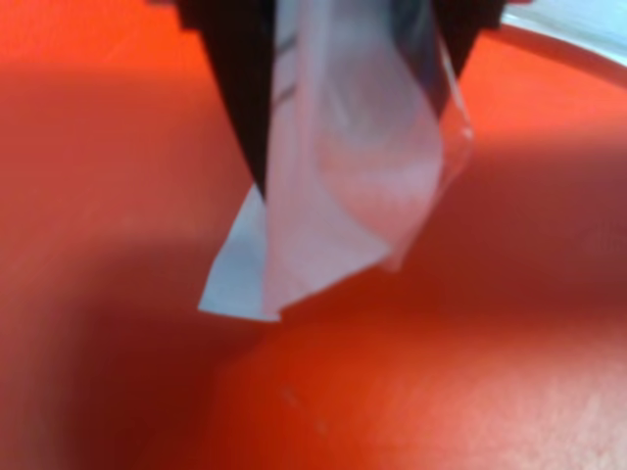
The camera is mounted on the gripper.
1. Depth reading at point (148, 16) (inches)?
5.9 in
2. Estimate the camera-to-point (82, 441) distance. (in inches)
3.8 in
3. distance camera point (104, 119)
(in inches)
5.2 in
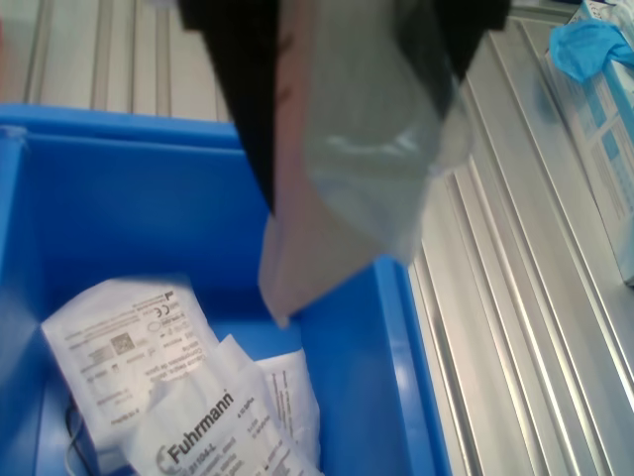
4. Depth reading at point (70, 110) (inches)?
8.9 in
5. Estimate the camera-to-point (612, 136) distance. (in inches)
18.6 in
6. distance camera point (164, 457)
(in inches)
8.7 in
